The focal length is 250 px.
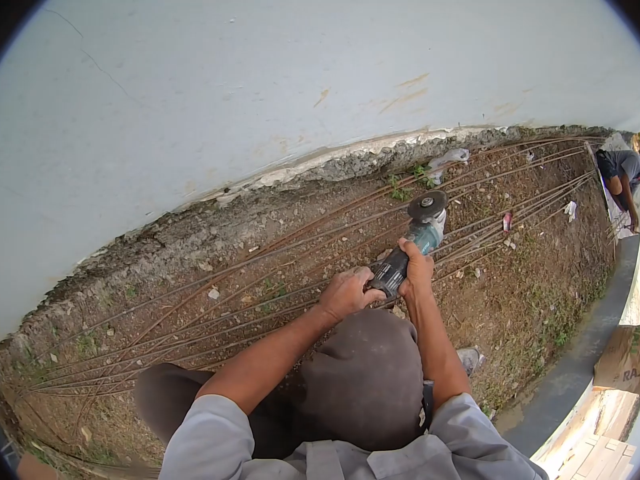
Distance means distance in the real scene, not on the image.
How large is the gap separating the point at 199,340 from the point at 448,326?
29.83 inches

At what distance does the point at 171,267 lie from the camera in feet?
2.074

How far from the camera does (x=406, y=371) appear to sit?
272 mm

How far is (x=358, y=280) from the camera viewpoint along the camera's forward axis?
0.434 meters

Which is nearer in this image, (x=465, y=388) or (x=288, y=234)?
(x=465, y=388)

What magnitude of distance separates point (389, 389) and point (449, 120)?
55.1 centimetres

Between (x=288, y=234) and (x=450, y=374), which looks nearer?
(x=450, y=374)

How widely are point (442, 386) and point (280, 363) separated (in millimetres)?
279

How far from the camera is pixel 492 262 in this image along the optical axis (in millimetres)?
690

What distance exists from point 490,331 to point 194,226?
3.208ft

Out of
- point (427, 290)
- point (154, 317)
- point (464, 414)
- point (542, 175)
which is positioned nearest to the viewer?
point (464, 414)

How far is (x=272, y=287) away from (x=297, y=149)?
384 millimetres

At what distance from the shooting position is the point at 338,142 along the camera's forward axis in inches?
17.27

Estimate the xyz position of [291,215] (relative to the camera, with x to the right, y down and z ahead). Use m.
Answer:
(-0.080, -0.068, 0.682)

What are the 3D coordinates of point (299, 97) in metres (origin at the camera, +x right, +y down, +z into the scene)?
(-0.026, -0.180, 0.274)

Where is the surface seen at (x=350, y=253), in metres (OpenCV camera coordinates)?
(0.084, 0.037, 0.677)

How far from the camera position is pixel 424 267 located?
452 millimetres

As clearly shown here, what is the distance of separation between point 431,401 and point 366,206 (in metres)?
0.521

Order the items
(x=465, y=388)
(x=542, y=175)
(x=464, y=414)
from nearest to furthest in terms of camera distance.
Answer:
(x=464, y=414) < (x=465, y=388) < (x=542, y=175)

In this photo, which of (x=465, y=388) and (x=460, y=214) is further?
(x=460, y=214)

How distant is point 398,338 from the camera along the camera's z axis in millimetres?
285

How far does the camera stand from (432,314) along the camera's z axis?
1.361ft

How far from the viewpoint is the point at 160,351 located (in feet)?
1.954
